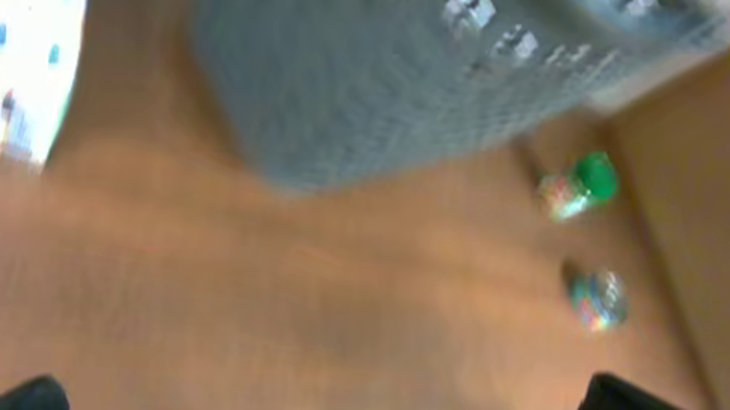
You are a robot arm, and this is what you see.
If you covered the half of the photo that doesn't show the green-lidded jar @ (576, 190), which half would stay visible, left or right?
right
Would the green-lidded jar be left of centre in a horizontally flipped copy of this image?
yes
